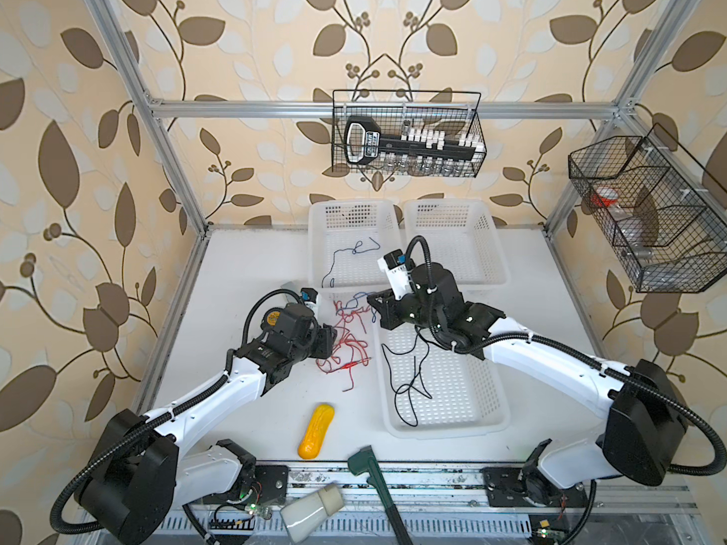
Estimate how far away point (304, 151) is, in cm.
102.7
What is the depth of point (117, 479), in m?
0.43
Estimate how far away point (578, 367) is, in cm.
47.7
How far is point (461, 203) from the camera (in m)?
1.15
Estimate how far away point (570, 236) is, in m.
1.17
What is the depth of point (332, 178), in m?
1.10
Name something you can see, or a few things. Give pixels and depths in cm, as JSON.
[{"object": "black cable", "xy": [418, 423], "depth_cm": 82.2}, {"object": "red object in wire basket", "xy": [608, 196], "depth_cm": 81.6}, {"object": "aluminium frame", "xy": [283, 483], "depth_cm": 74.9}, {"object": "yellow plastic corn toy", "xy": [321, 421], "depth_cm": 80.3}, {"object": "green handled wrench", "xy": [364, 461], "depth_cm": 77.5}, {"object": "black socket holder tool", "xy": [363, 141], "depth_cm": 85.1}]
